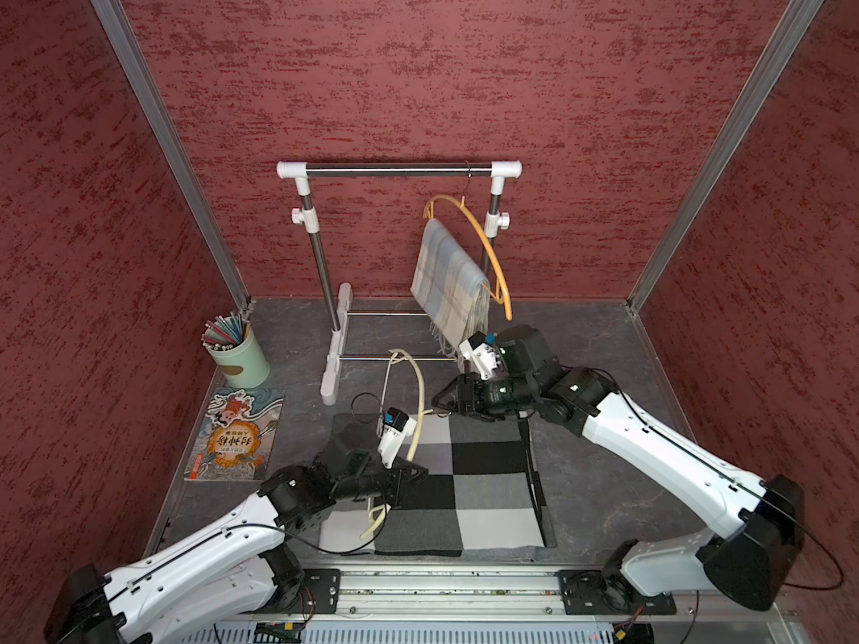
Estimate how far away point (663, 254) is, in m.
1.115
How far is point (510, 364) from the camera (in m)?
0.594
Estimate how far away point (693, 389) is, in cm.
101.9
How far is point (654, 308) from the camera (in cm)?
119.8
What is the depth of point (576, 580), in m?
0.758
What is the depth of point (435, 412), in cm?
73.0
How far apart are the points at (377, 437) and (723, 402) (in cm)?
78.4
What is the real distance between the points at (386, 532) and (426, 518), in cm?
8.4
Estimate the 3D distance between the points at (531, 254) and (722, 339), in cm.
49.1
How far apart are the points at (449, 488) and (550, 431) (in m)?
0.282
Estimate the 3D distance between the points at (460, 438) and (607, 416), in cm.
47.9
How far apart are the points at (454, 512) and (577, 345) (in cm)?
58.4
